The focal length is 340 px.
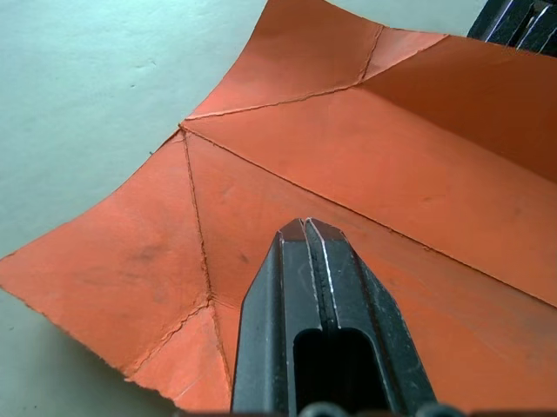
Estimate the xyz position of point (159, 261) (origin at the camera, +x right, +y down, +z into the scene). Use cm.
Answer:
(-3.2, 1.5, 9.2)

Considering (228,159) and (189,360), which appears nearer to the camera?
(189,360)

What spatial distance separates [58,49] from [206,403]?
0.477ft

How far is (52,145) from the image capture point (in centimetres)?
11.4

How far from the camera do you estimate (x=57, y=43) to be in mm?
141

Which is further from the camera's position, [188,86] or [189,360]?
[188,86]

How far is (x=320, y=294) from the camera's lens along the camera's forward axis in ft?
0.21

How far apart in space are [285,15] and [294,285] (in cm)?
12.5

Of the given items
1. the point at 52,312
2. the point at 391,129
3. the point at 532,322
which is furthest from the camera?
the point at 391,129

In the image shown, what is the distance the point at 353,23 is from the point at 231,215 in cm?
10.6

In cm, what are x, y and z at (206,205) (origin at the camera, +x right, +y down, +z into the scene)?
(-2.2, 0.0, 10.5)

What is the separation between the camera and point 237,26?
0.16 meters

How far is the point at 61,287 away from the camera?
8.0 cm

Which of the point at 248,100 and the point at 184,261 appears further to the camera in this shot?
the point at 248,100

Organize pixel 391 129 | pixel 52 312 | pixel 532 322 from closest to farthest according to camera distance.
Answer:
1. pixel 52 312
2. pixel 532 322
3. pixel 391 129

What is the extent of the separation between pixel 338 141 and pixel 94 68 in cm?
10.0

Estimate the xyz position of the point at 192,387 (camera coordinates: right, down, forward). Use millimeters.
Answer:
(-19, 40, 75)

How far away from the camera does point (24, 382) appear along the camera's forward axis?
79 mm

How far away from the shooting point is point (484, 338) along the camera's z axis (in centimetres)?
9.4

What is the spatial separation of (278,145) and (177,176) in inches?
1.43

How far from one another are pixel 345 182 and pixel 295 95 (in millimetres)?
44

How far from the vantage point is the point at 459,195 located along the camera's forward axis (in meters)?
0.12

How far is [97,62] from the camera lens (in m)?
0.14
